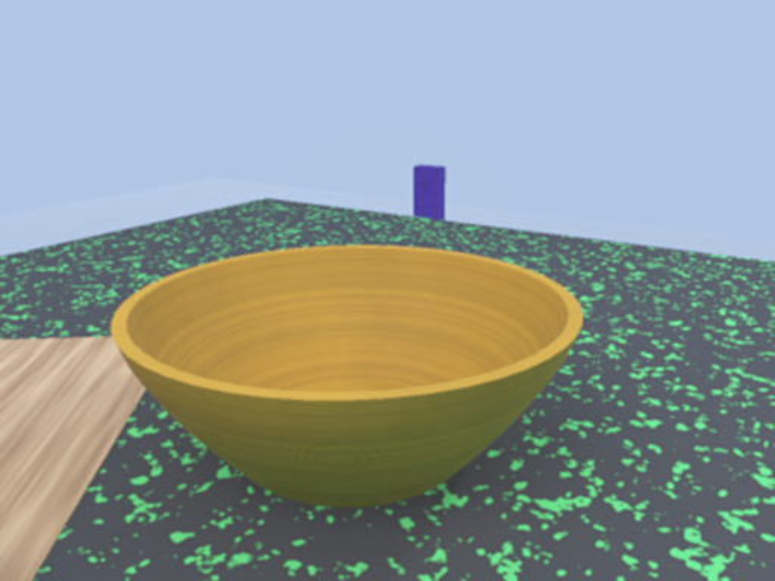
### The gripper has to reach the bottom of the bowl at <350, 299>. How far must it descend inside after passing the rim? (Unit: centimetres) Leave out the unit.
5.6

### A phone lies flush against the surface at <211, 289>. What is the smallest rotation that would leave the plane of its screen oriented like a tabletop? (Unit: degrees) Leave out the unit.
66

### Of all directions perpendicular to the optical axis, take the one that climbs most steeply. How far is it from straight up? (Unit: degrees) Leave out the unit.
18

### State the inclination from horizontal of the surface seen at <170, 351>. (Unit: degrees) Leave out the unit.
59

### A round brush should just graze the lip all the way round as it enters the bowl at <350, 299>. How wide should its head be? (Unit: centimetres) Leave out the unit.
16.5

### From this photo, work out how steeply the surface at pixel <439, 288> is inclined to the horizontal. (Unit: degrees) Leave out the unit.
61

